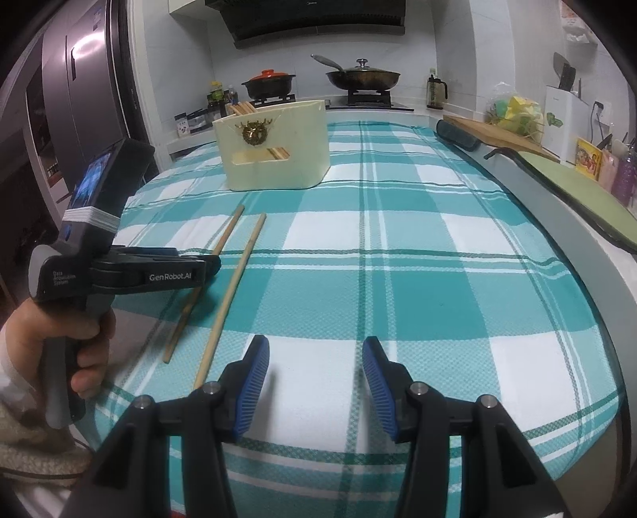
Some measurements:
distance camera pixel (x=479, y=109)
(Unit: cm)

The depth is 60.3 centimeters.

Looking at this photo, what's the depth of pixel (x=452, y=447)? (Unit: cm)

It's about 9.4 centimeters away.

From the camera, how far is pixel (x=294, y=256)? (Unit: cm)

Its depth is about 23.0 centimeters.

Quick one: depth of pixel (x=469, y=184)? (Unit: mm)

Somewhere near 326 millimeters.

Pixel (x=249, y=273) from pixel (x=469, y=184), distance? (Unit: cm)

About 36.5 centimeters.

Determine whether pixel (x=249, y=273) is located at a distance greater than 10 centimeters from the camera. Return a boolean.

true

